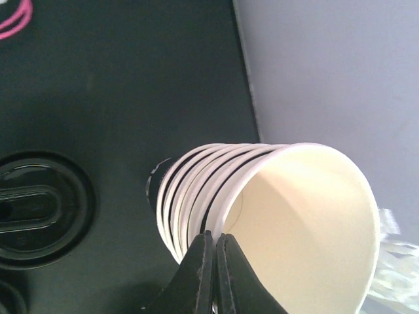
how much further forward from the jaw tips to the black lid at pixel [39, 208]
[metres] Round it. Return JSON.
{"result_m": 0.08}
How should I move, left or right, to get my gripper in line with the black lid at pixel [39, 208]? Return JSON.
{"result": "left"}
